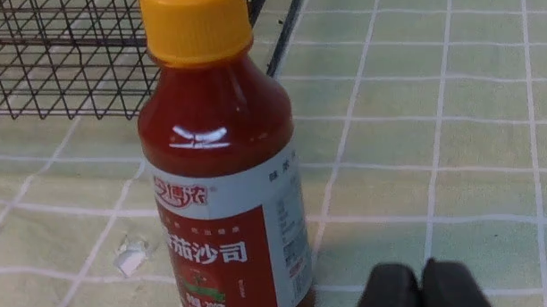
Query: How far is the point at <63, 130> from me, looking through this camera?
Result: 46.6 cm
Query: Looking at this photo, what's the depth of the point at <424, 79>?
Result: 46.4 cm
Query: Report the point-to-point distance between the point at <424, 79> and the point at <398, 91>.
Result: 2.0 cm
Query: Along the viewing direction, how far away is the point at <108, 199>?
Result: 41.4 cm
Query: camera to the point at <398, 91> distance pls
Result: 45.7 cm
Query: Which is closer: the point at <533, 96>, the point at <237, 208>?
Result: the point at <237, 208>
